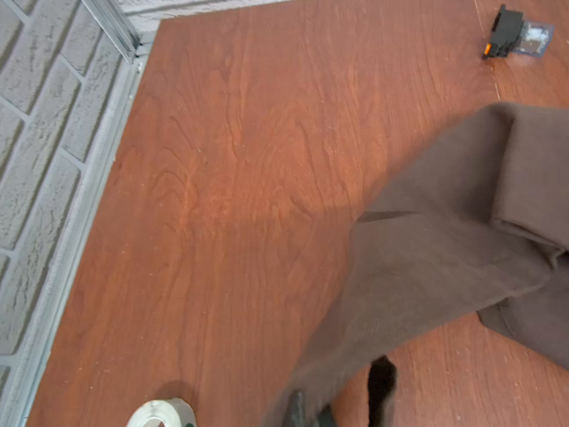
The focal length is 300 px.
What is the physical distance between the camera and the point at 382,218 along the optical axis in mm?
298

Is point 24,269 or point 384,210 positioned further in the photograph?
point 24,269

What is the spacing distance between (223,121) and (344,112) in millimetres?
169

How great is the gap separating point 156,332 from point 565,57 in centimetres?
57.7

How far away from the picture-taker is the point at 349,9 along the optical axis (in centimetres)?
48.0

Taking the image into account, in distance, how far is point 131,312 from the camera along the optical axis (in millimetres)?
340

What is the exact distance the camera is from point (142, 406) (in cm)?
26.6

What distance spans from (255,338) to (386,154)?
246 millimetres

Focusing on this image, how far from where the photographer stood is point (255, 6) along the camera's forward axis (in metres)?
0.532

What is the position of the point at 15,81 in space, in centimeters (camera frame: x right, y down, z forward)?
(-33.7, -15.4, 41.6)

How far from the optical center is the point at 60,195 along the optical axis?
46.2cm

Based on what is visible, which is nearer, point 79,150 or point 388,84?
point 388,84

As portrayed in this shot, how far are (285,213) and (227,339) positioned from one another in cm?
14.1

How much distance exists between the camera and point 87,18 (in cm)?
53.0

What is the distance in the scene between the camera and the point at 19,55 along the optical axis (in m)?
0.423

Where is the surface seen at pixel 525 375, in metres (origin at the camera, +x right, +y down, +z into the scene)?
(0.207, 0.130, 0.229)

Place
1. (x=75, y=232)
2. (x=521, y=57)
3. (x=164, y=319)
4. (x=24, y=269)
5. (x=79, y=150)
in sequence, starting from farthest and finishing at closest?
(x=79, y=150)
(x=75, y=232)
(x=24, y=269)
(x=521, y=57)
(x=164, y=319)

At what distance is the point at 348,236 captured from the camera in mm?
318

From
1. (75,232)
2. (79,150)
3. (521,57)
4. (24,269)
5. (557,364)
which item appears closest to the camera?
(557,364)

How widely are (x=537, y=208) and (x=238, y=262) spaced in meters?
0.285

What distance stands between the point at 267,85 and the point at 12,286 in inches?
16.11

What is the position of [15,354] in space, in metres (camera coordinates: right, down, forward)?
(-0.334, 0.166, 0.389)

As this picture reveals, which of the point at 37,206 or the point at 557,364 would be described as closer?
the point at 557,364
